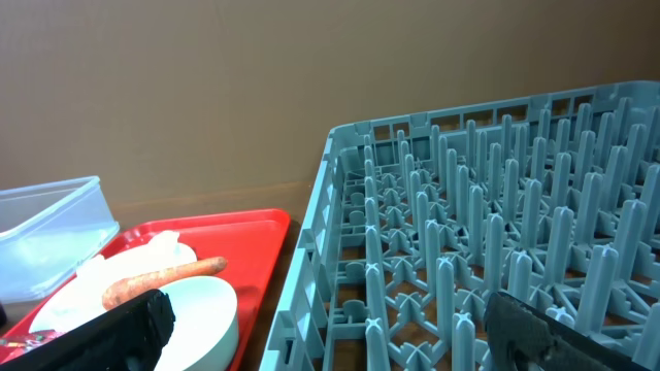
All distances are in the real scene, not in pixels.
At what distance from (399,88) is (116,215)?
596 millimetres

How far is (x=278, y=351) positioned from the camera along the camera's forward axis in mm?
191

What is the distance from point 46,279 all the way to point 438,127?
613 millimetres

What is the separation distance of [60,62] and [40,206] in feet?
0.86

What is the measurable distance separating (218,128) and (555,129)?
56.2 centimetres

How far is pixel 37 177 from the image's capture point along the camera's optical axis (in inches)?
27.72

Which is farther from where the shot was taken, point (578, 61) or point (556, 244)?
point (578, 61)

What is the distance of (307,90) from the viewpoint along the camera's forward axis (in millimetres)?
568

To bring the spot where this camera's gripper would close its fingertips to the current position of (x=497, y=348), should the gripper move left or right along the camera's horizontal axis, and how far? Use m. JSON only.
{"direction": "right", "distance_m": 0.046}

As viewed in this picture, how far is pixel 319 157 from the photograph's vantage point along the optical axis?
0.62m

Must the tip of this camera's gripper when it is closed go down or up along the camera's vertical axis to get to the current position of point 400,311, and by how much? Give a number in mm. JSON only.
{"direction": "down", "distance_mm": 76}

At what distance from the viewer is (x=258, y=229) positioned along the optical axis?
1.661 feet

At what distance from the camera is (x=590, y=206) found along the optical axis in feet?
1.05

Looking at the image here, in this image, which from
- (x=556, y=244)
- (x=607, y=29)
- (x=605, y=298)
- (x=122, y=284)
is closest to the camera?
(x=605, y=298)

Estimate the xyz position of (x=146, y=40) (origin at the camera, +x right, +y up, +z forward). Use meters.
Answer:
(-0.302, 0.243, 0.558)

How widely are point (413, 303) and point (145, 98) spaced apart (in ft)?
1.88

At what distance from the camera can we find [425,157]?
1.872 feet

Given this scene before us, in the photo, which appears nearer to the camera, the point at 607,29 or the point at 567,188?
the point at 567,188

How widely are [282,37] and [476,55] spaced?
308 mm

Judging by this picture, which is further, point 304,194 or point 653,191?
point 304,194

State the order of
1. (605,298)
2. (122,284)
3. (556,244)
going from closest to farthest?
(605,298) → (556,244) → (122,284)

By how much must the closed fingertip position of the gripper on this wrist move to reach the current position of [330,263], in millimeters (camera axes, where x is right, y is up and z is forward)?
(4, -46, 252)

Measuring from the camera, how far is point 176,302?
33.9 centimetres

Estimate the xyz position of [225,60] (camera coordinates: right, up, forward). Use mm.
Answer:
(-170, 209, 559)

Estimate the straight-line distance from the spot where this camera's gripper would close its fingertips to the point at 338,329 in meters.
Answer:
0.23

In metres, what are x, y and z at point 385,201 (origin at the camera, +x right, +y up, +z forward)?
(0.083, -0.023, 0.473)

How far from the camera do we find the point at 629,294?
10.60 inches
